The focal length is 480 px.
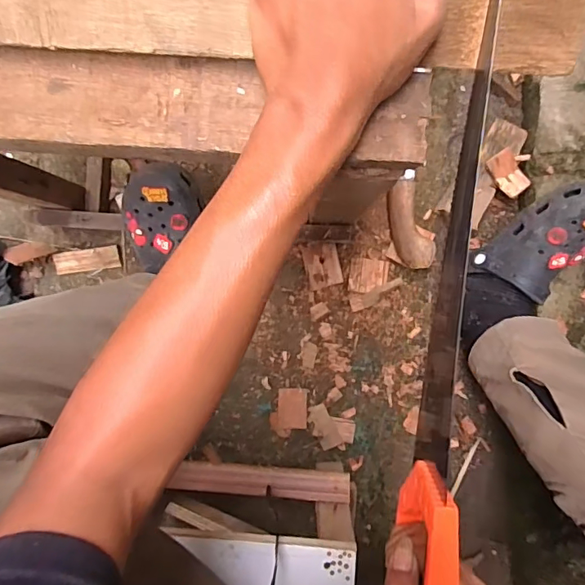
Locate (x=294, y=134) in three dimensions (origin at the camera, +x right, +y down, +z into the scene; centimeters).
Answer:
(0.1, -8.6, 26.2)

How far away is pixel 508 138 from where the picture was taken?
0.70 meters

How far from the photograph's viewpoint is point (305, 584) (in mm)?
527

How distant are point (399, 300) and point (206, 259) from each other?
0.52 metres

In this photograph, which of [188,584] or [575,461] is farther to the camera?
[575,461]

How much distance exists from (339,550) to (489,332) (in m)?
0.32

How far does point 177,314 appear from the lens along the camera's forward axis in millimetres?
260

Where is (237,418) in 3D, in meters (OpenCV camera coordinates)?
(-0.085, 0.195, 0.740)

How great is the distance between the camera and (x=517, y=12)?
273 mm

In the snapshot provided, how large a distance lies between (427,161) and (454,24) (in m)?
0.47

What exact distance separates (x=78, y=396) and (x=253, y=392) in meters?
0.49

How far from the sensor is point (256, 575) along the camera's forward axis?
527 millimetres

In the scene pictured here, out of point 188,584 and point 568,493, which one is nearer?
point 188,584

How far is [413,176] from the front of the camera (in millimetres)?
725

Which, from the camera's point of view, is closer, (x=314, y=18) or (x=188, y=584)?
(x=314, y=18)

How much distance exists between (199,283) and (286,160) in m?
0.08

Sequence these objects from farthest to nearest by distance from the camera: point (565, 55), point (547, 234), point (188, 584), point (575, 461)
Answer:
point (547, 234), point (575, 461), point (188, 584), point (565, 55)

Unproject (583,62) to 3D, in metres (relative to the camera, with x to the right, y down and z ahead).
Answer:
(0.403, -0.318, 0.663)

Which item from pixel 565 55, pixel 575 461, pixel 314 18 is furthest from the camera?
pixel 575 461

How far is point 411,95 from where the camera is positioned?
0.30 m

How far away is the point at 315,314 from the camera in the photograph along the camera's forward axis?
741 mm

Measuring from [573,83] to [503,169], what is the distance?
0.14 m

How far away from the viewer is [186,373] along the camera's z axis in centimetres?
25.7
